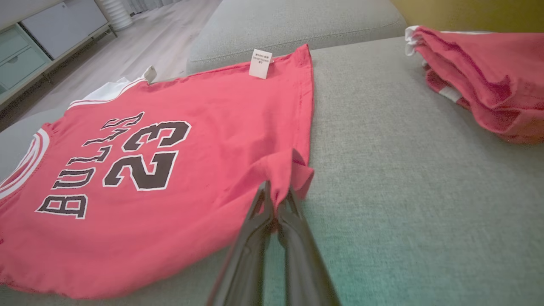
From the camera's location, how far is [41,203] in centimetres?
20.6

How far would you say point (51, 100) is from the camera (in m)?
1.53

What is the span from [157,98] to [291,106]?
20.0 centimetres

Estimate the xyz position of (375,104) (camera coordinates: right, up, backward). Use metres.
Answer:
(0.102, 0.065, -0.207)

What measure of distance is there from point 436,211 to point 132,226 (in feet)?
0.74

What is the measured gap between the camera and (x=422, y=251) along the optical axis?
0.413ft

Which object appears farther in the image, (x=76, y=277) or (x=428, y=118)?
(x=428, y=118)

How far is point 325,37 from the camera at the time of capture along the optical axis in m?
0.45

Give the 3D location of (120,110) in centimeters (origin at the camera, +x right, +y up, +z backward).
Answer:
(-22.0, 8.6, -29.8)

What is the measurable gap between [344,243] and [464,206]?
0.09 metres

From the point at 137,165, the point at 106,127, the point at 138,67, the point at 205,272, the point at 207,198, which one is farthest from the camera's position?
the point at 138,67

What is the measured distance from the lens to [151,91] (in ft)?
1.06

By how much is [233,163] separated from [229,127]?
51 millimetres

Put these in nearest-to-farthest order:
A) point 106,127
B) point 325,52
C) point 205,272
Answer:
point 205,272 < point 106,127 < point 325,52

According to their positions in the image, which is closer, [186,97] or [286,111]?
[286,111]

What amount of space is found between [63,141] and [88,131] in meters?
0.04

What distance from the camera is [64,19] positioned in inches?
70.26

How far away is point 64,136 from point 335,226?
0.38 meters

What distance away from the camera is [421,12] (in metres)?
0.45

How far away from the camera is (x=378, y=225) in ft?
0.46

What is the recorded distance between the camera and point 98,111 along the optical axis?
31.3 centimetres

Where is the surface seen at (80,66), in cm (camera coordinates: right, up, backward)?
(-185.7, 99.4, -193.6)
